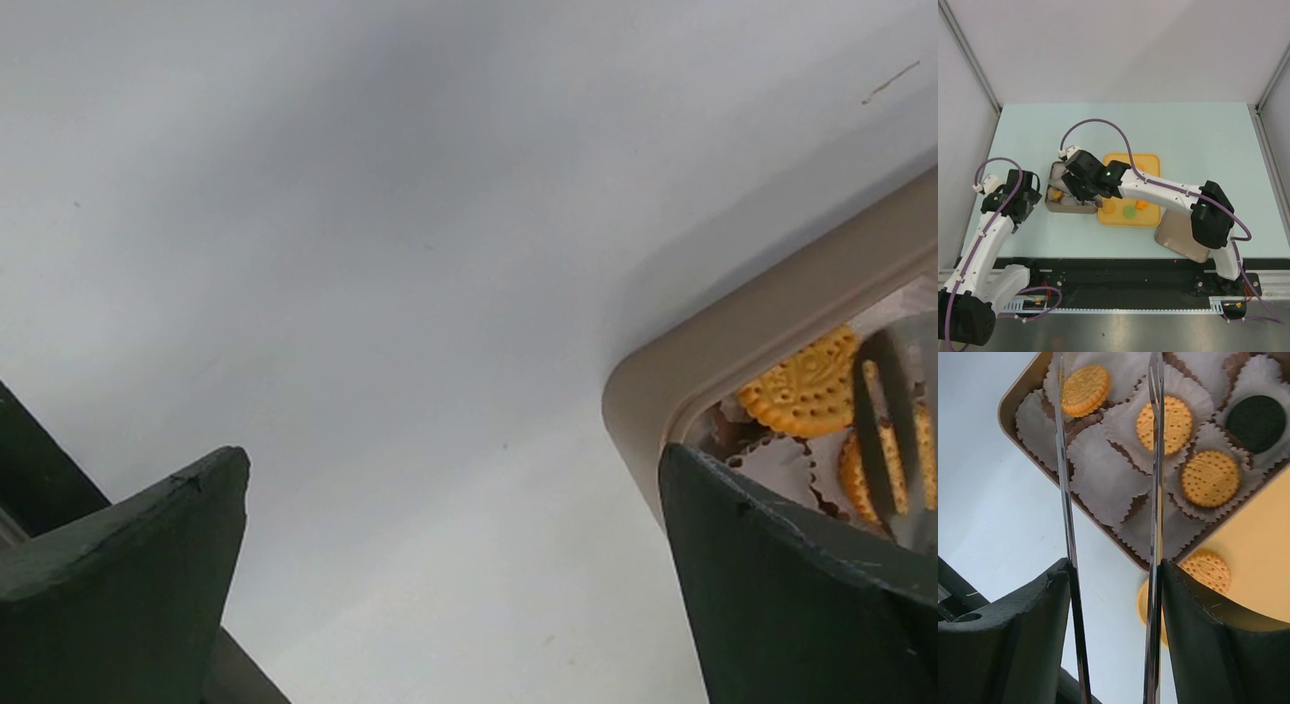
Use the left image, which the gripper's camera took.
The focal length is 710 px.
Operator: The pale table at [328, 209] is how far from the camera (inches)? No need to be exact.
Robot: Roughly 9 inches.
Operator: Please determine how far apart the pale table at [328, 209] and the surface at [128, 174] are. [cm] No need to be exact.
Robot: Roughly 6 centimeters.
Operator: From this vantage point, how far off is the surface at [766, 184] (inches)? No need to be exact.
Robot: Roughly 10 inches.
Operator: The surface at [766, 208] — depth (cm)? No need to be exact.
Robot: Roughly 26 centimeters.
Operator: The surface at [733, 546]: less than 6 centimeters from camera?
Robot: Nope.
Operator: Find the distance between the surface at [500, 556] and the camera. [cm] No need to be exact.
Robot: Roughly 27 centimeters.
